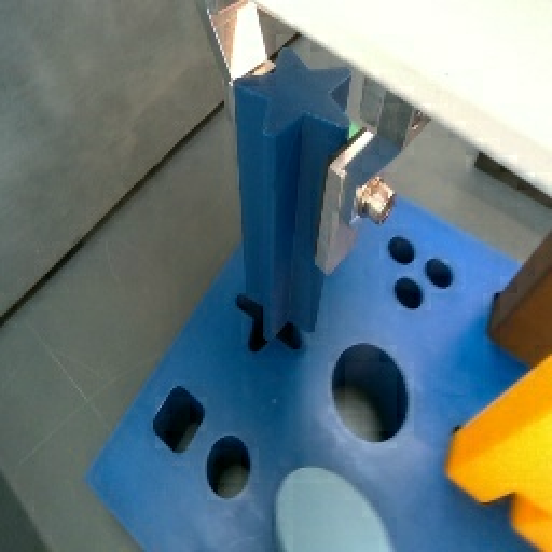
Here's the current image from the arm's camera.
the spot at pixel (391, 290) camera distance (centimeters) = 21.7
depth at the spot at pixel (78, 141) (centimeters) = 28.8
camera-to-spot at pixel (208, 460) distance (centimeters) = 17.3
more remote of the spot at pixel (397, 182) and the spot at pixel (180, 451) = spot at pixel (397, 182)
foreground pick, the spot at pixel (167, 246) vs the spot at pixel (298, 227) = spot at pixel (298, 227)
